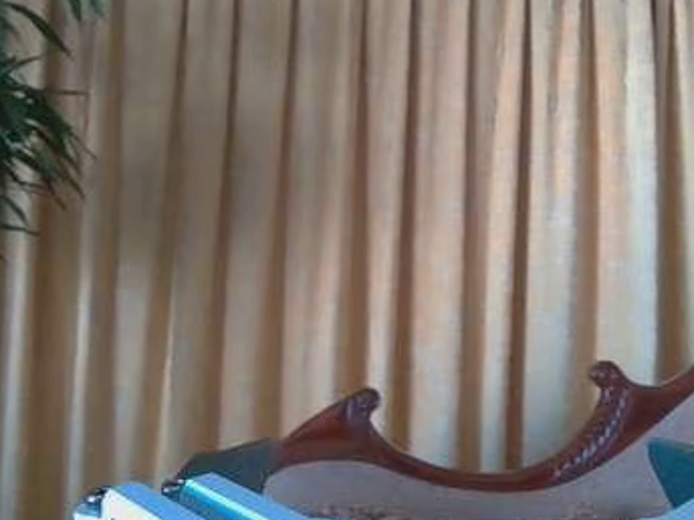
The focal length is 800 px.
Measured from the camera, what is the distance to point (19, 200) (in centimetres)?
240.4

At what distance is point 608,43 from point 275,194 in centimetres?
110.8

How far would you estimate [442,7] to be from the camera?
2.40m

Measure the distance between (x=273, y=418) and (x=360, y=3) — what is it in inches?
50.31

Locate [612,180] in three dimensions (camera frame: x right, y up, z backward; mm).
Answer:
(798, 241, -2328)

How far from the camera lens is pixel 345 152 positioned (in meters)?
2.40

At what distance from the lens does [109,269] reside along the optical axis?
7.930ft

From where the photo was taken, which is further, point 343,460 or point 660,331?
point 660,331

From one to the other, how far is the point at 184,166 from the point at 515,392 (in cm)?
119.4

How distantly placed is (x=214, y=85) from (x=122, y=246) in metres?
0.55

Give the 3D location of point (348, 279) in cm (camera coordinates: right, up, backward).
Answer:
(0.7, -5.7, -238.1)

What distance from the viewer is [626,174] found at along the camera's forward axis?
231.1 centimetres

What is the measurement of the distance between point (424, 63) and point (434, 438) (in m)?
1.12

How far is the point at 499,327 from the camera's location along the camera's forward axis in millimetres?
2321

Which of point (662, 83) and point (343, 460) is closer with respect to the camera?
point (343, 460)

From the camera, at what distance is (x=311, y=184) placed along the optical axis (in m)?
2.40

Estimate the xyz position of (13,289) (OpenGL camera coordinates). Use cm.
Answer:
(-97.0, -8.6, -241.6)

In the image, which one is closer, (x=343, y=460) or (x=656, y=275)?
(x=343, y=460)

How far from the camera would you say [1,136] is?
176.6 cm

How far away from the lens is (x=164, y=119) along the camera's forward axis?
243.3cm

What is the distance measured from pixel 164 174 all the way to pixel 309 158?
433mm
